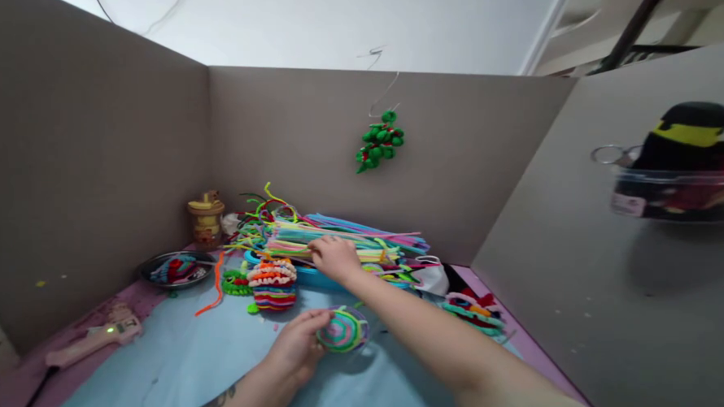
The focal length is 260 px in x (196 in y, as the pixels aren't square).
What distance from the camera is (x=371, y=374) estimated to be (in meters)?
0.380

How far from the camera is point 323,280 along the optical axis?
59.2cm

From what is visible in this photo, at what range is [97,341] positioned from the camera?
0.280 metres

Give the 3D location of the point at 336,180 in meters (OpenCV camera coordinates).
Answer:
(-0.082, -0.095, 0.792)

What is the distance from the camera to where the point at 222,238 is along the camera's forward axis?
641 mm

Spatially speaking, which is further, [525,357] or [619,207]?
[525,357]

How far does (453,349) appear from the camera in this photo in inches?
11.34

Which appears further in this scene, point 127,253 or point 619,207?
point 127,253

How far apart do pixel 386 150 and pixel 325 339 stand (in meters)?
0.480

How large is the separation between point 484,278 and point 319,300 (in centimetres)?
45.2

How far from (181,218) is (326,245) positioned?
1.470 ft

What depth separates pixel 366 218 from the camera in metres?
0.853

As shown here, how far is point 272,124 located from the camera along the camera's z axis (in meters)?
0.665

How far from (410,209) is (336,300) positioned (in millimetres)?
444

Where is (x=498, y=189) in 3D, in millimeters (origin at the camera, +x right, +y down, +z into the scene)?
(376, -54, 873)

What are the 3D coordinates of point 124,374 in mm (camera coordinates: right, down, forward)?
(-313, 308, 269)

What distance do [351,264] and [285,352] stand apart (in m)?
0.202

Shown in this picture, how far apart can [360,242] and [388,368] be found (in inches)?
12.32

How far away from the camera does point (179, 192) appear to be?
1.899ft

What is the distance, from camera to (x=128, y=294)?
1.287 feet

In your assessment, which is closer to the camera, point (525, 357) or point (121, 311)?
point (121, 311)
